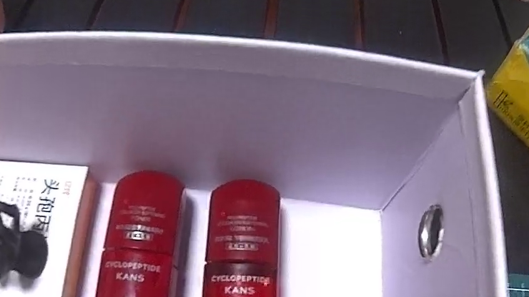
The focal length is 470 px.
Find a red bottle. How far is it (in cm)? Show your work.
Location: (136, 287)
Endpoints: (101, 261), (177, 273)
Size in pixels = √((177 - 101)² + (273 - 261)²) = 77 px
True size ≈ 3.2 cm
Distance = focal length × true size / size in pixels = 470 × 3.2 / 77 = 19.5 cm
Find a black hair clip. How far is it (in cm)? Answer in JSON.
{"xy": [4, 250], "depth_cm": 16.6}
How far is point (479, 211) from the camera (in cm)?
12.2
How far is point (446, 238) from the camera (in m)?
0.146
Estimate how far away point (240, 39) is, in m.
0.128
